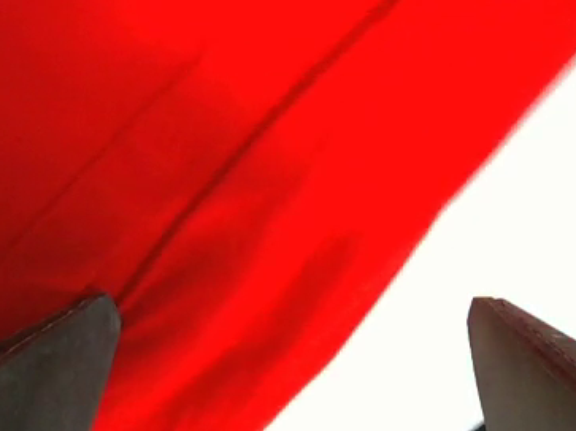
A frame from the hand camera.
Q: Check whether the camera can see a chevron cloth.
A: nope
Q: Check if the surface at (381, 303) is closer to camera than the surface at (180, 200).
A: nope
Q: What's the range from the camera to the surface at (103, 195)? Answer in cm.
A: Close to 13.7 cm.
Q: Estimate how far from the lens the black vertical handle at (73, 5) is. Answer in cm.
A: This image doesn't seem to have a black vertical handle in it.
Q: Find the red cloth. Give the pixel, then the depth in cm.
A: (126, 86), 13.1 cm
